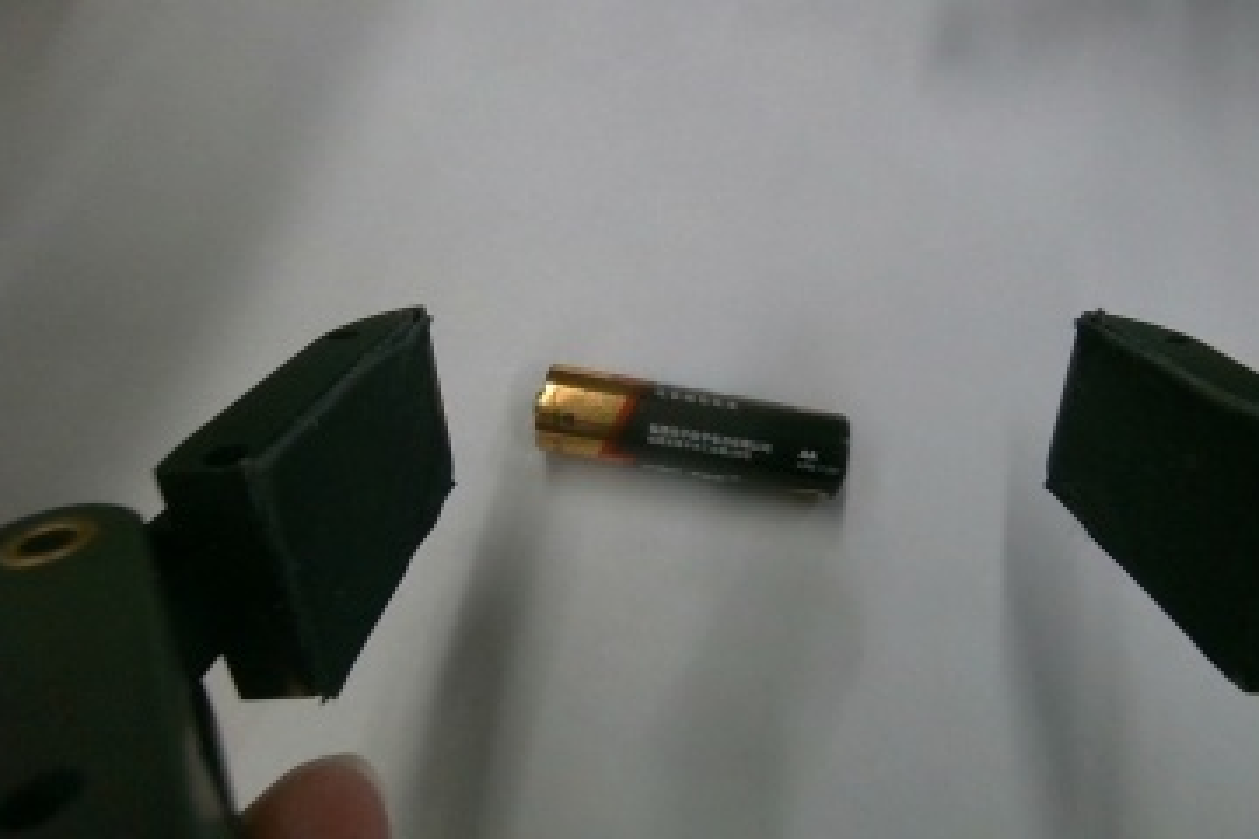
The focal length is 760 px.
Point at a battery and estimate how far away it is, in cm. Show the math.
Position in the image: (690, 435)
Endpoints: (535, 405), (848, 461)
Span in the image = √((848 - 535)² + (461 - 405)²) = 318 px
Actual span ≈ 4.9 cm
Depth = focal length × actual span / span in the image = 760 × 4.9 / 318 = 11.7 cm
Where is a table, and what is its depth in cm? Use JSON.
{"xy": [701, 159], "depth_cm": 15.0}
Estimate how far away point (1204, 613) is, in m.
0.076
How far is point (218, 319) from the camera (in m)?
0.125
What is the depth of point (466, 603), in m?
0.112
